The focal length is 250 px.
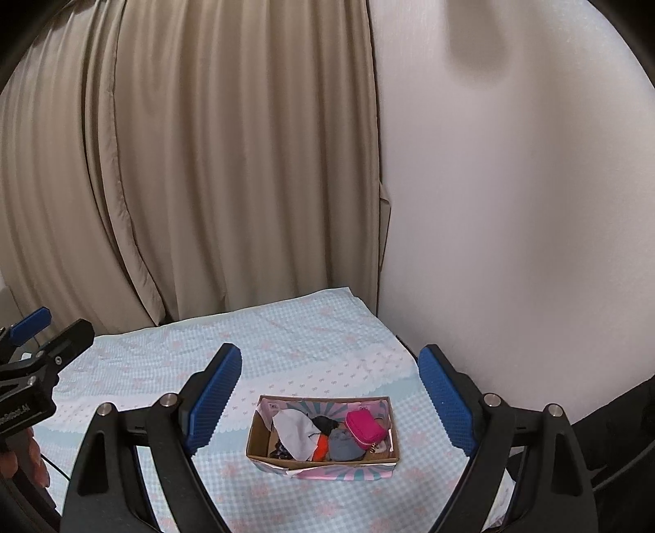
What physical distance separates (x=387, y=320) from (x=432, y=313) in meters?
0.324

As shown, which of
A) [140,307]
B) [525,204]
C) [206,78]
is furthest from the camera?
[140,307]

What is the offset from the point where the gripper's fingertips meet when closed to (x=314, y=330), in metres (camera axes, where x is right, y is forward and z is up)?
(-0.044, 0.732, -0.145)

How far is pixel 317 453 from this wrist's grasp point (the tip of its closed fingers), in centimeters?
45.6

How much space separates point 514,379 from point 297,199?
0.940 m

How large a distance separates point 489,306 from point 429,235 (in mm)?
301

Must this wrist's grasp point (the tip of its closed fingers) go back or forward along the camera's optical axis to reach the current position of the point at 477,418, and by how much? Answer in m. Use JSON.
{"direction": "back", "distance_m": 0.064}

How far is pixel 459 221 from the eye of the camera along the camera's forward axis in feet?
2.032

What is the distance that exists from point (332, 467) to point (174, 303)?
2.954ft

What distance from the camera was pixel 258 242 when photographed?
0.957 metres

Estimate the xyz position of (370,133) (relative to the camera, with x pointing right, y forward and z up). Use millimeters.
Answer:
(162, 823, 540)

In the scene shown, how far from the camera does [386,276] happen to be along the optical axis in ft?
3.506

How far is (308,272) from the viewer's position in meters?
1.087

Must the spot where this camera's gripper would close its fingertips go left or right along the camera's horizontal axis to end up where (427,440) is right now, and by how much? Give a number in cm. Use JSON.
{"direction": "right", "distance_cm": 24.1}

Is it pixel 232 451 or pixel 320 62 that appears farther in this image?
pixel 320 62

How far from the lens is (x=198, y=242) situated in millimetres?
860

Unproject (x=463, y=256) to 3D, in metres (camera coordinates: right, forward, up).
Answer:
(0.385, 0.634, 0.061)

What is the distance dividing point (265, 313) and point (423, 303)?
575 mm

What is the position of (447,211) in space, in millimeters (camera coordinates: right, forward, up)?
(349, 655, 192)

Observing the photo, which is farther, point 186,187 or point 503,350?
point 186,187

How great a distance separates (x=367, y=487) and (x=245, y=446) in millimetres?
307

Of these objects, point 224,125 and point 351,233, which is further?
point 351,233

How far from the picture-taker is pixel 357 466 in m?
0.377

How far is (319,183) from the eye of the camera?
0.901 metres

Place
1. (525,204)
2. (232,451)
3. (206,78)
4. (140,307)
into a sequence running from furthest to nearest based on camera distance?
1. (140,307)
2. (206,78)
3. (232,451)
4. (525,204)

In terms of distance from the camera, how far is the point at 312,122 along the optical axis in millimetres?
758

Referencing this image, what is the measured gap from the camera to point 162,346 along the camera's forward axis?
748 mm
